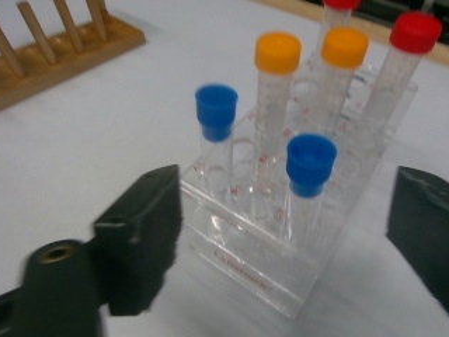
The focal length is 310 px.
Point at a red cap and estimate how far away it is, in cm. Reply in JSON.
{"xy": [417, 27], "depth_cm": 14.0}
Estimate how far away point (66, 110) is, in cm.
28.3
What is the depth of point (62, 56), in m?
0.313
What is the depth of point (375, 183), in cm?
24.0
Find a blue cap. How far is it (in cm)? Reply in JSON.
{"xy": [216, 96], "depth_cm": 11.7}
